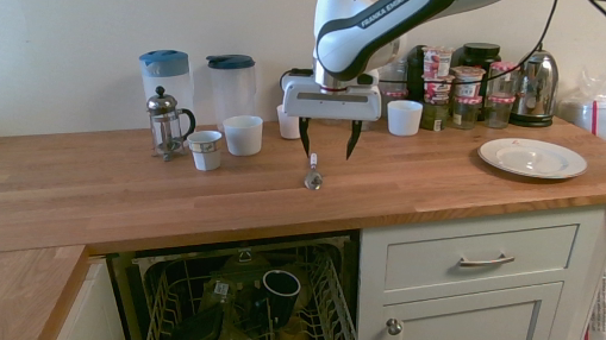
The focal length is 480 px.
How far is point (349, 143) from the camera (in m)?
1.012
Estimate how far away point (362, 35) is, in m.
0.729
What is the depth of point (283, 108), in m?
0.969
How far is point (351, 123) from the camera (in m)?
0.988
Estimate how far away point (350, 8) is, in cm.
83.9
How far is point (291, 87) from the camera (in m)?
0.944
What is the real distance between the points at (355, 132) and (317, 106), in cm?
10.0
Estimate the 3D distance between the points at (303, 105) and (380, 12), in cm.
30.6
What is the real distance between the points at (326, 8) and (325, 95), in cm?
17.3
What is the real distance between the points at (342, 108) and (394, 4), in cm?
30.7
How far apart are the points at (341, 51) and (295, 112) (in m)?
0.243
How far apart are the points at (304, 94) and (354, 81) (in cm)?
10.6
